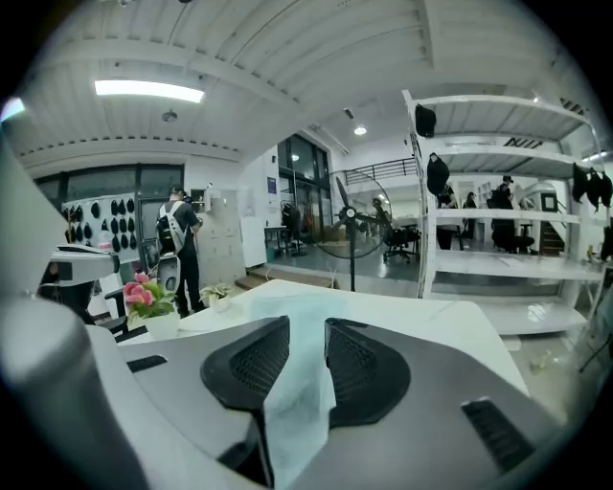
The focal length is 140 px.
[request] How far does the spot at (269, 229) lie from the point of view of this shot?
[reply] Roughly 3.29 m
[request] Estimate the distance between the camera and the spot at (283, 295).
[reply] Roughly 0.46 m
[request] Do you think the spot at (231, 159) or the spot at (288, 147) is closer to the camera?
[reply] The spot at (231, 159)
